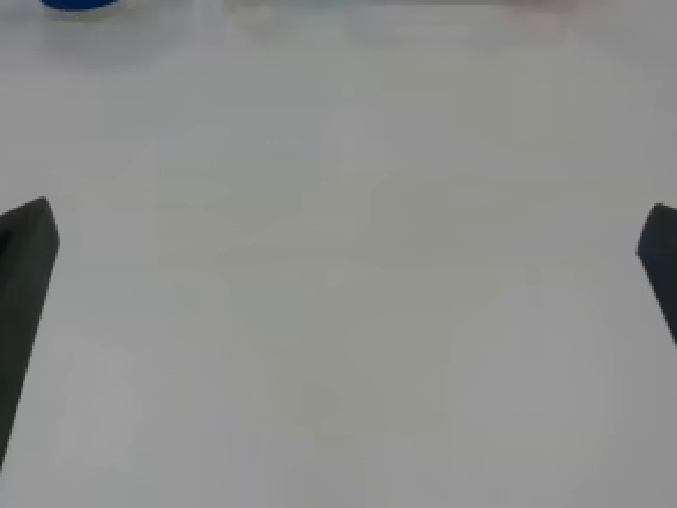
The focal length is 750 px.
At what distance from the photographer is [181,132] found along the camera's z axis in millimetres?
387

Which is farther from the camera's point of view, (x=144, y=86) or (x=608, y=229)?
(x=144, y=86)

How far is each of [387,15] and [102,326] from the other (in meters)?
0.30

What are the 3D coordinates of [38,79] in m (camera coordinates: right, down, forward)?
(-0.174, -0.101, 0.420)

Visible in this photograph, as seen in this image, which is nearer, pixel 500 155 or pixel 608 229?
pixel 608 229

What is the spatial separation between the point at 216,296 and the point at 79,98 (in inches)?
6.86

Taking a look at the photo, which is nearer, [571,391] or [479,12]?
[571,391]

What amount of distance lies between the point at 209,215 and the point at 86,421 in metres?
0.12

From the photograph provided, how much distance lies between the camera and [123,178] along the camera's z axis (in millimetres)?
357

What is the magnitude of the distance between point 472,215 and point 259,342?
0.400 feet

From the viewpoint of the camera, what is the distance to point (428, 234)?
0.34 meters

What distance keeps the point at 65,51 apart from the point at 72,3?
46mm

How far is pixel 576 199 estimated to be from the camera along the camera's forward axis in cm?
36.1

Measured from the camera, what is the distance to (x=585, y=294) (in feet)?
1.04

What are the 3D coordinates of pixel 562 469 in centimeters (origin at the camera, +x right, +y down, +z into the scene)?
(7.5, 7.3, 25.6)

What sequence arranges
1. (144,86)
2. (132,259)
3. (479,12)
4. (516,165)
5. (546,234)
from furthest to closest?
(479,12)
(144,86)
(516,165)
(546,234)
(132,259)

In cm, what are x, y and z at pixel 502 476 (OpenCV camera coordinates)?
(5.4, 7.4, 25.2)

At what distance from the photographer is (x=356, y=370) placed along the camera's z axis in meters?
0.28

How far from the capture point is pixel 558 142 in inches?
15.55

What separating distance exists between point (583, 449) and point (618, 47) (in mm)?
300

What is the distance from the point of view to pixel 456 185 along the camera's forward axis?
0.36 meters

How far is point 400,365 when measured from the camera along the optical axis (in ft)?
0.93

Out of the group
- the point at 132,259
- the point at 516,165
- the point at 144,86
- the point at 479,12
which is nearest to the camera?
the point at 132,259
